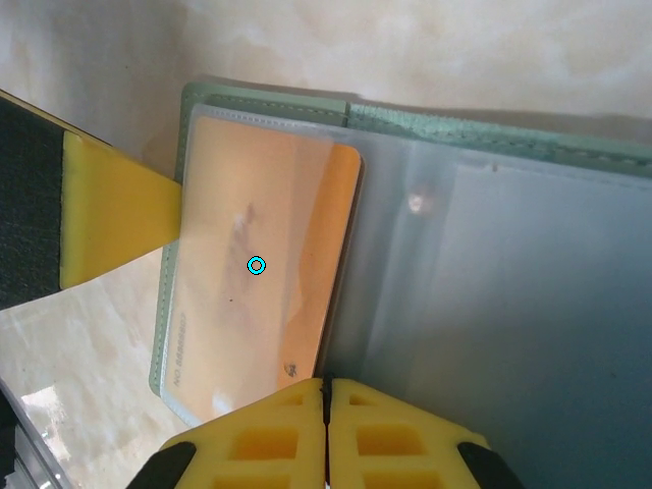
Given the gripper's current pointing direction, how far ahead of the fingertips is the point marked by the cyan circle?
2.1 cm

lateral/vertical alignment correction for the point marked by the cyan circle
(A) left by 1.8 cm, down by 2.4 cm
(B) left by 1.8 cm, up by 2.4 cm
B

